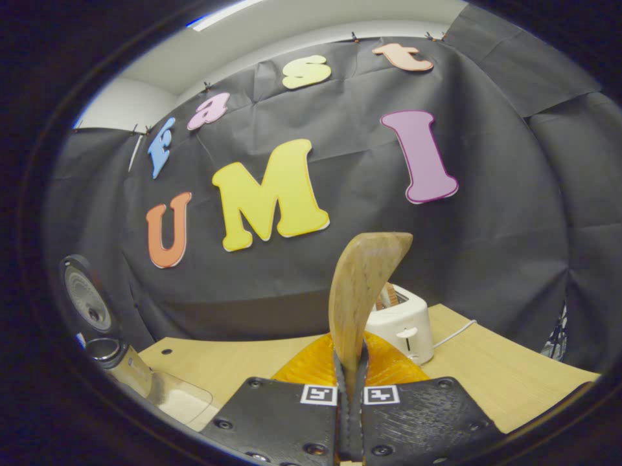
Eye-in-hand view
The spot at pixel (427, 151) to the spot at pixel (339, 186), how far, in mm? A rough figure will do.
About 262 millimeters.

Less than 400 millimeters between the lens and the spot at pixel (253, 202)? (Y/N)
N.

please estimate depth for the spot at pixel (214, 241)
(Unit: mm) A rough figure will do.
About 653 millimeters.

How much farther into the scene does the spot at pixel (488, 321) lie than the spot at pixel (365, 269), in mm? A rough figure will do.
About 333 millimeters.

